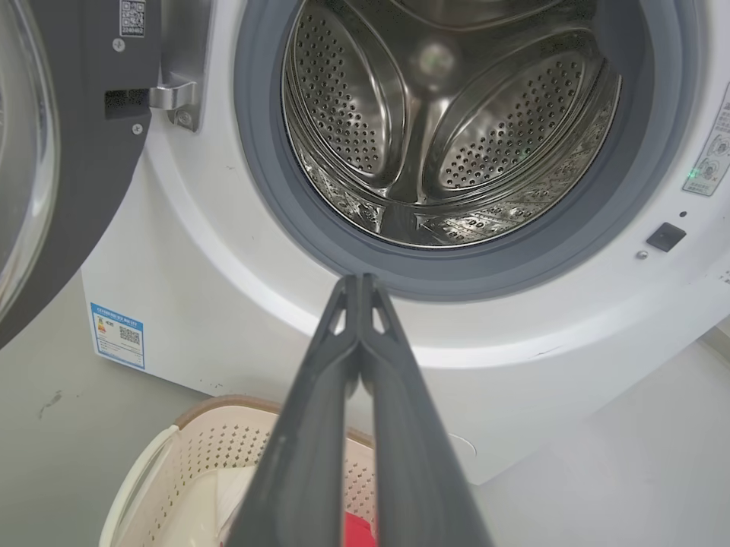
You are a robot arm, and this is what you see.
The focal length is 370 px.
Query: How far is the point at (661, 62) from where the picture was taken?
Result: The point at (661, 62) sits about 0.236 meters away.
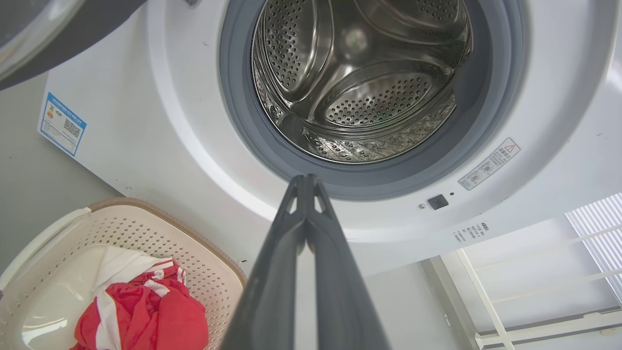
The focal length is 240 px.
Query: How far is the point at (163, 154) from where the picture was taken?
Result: The point at (163, 154) sits about 0.373 meters away.
